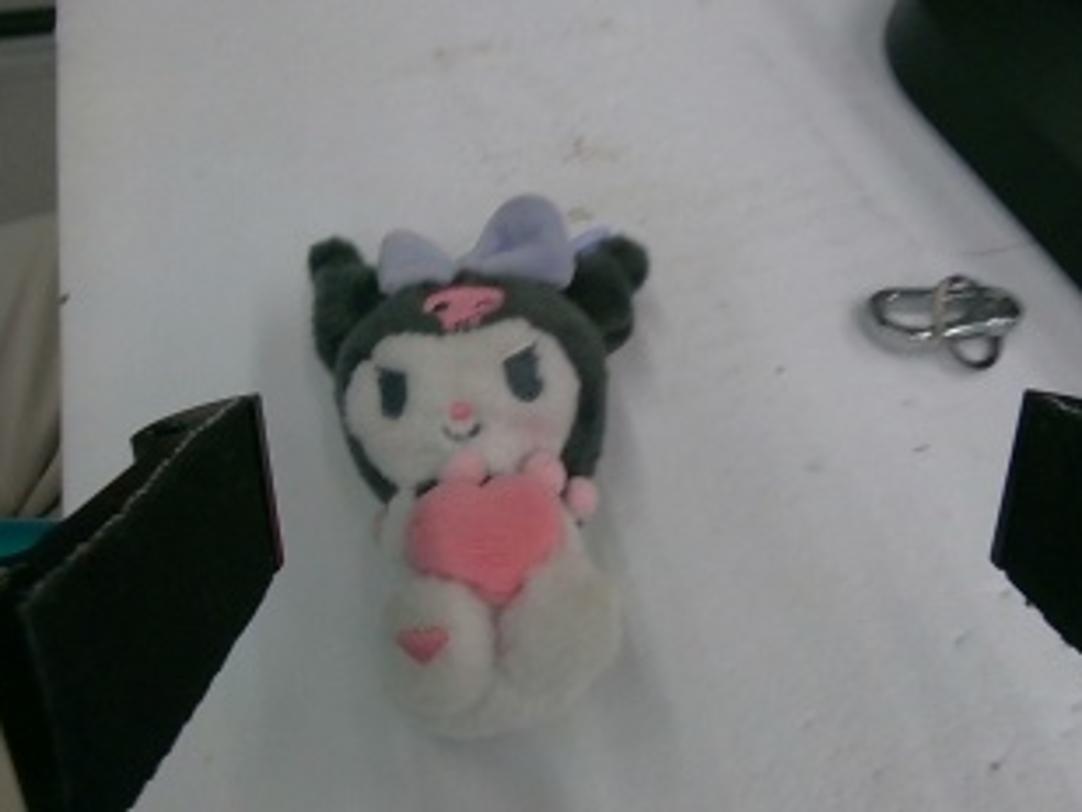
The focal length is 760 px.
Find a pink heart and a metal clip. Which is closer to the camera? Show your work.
Pink heart: at (484, 523), depth ≈ 14.0 cm
Metal clip: at (957, 313), depth ≈ 23.1 cm
Depths: 14.0 < 23.1
Closer to the camera: pink heart
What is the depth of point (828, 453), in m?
0.212
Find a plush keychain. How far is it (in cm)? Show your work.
Location: (463, 344)
Edges: (471, 254), (565, 703)
Size in pixels = √((565 - 471)² + (703 - 254)²) = 459 px
Real size ≈ 10.3 cm
Depth = focal length × real size / size in pixels = 760 × 10.3 / 459 = 17.1 cm
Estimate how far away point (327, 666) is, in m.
0.178
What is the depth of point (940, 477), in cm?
21.0
